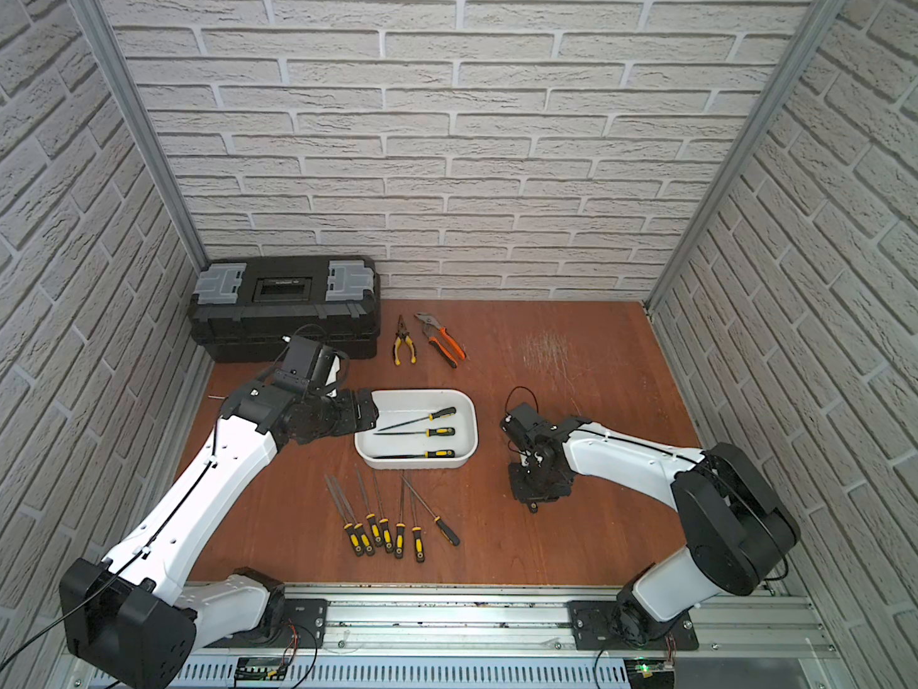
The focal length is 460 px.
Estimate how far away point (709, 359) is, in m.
1.043
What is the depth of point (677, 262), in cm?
113.5
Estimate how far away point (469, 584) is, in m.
0.808
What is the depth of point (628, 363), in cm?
111.3
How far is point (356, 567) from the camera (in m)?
0.819
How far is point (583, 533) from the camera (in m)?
0.857
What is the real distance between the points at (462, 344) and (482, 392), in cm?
14.5
